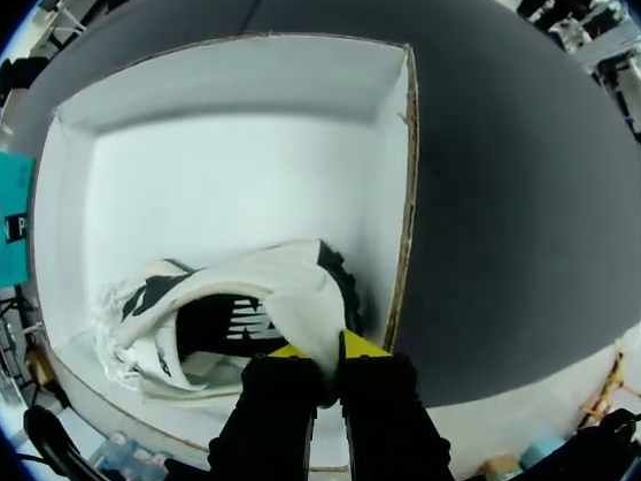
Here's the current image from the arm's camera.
Please determine how far apart the shoe at 238,310 and point 269,100 are. (Unit: cm)
around 18.1 centimeters
Point 313,86 is less than 9.1 centimeters from camera, true? Reply YES or NO.
NO
Compared with point 380,54, is the shoe at 238,310 farther from the camera? Reply YES or NO.
YES
